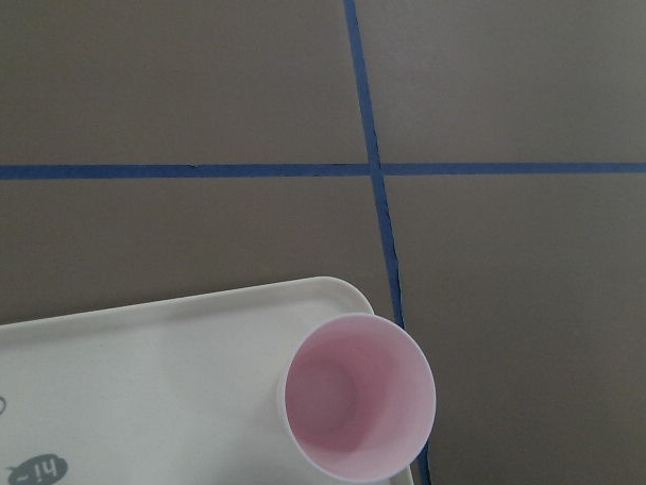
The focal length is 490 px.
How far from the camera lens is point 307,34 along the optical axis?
0.40 metres

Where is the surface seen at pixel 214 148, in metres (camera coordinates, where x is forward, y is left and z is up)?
(0.349, 0.077, 0.066)

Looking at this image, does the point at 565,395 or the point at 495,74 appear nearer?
the point at 565,395

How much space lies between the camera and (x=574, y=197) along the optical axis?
412 millimetres

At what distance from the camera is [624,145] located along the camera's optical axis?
445 millimetres

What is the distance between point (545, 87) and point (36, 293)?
17.08 inches

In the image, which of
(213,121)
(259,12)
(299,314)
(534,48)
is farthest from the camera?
(534,48)

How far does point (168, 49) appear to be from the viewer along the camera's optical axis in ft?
1.19

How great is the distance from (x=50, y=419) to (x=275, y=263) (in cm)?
15.7

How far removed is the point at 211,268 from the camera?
1.060ft

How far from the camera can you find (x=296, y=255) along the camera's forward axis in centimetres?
33.9

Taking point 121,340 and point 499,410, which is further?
point 499,410

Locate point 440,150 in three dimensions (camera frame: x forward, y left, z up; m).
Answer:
(0.395, -0.094, 0.074)

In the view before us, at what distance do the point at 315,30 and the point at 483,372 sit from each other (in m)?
0.29

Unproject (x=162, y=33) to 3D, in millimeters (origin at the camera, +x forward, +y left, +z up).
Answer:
(367, 119, 155)

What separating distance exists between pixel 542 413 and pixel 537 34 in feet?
1.11

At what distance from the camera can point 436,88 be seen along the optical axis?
0.41 m

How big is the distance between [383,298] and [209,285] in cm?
11.8

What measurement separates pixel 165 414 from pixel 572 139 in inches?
15.42

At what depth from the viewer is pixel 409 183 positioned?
0.38m

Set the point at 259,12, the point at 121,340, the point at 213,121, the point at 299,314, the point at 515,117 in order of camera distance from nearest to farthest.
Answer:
the point at 121,340 → the point at 299,314 → the point at 213,121 → the point at 259,12 → the point at 515,117

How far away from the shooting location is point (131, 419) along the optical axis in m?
0.28

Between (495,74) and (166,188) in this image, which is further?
(495,74)
